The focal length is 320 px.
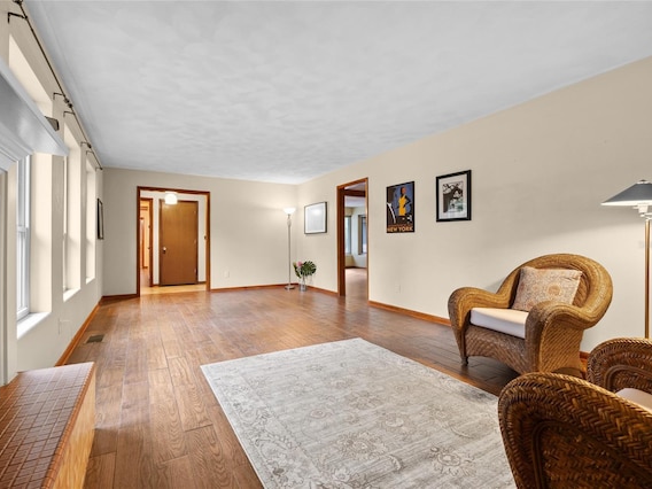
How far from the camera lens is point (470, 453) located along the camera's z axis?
5.10 ft

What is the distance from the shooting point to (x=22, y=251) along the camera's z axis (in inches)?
85.7

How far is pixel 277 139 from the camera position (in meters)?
4.23

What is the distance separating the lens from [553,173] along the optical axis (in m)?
3.02

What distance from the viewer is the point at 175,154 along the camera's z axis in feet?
15.9

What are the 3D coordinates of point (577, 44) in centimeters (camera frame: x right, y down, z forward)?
(172, -137, 229)

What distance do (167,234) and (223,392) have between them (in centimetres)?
642

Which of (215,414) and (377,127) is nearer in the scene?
(215,414)

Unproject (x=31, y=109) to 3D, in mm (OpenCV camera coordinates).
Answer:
(-996, -455, 1045)

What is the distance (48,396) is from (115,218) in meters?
5.22

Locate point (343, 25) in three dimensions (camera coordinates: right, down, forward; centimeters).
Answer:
(11, -136, 202)

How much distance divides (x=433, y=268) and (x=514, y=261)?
1016 millimetres

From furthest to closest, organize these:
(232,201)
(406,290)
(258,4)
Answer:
(232,201) → (406,290) → (258,4)

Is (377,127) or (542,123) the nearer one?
(542,123)

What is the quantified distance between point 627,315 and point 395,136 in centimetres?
288

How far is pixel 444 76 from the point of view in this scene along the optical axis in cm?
268

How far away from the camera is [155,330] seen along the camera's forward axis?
3.63m

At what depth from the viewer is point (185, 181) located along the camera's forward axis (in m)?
6.28

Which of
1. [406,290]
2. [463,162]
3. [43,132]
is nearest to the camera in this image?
[43,132]

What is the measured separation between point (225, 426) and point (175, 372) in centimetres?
94

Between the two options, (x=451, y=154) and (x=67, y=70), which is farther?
(x=451, y=154)

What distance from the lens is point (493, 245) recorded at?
350cm

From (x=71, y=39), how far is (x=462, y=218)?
3842mm
